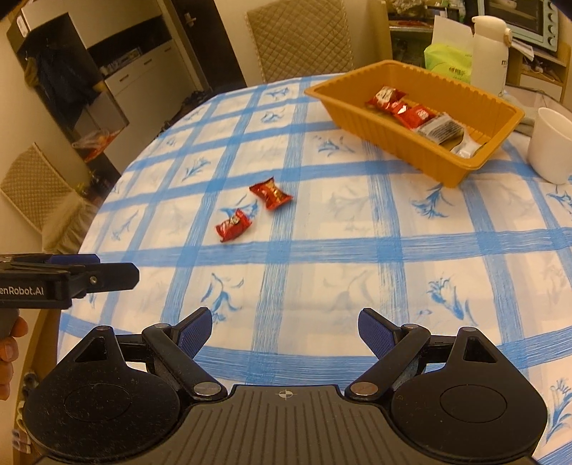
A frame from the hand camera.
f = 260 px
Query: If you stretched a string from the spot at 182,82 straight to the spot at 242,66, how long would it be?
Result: 178.0 cm
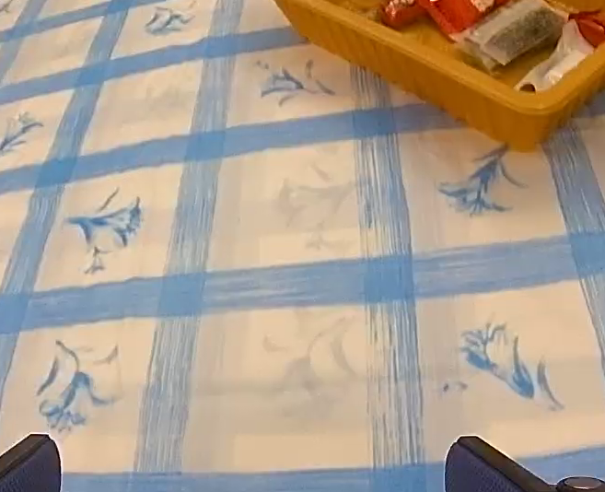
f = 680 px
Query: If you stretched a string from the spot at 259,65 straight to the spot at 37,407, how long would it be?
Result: 28.8 cm
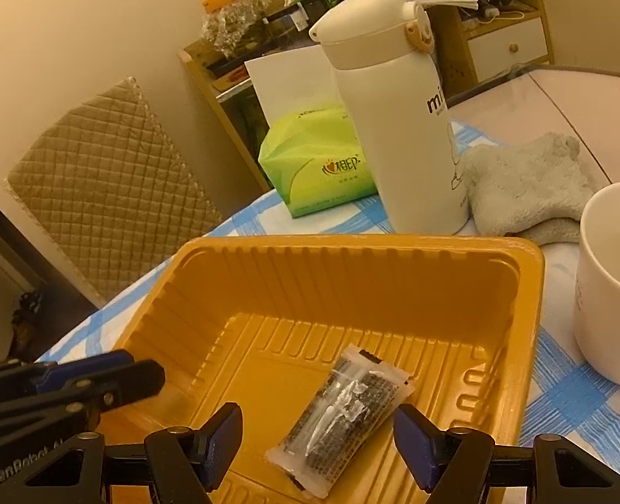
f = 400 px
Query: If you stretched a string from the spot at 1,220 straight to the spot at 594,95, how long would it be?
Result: 335.5 cm
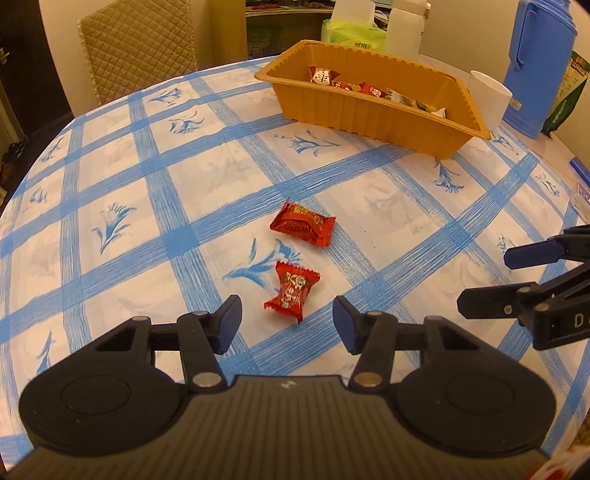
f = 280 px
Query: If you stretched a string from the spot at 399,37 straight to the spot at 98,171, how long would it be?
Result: 52.4 cm
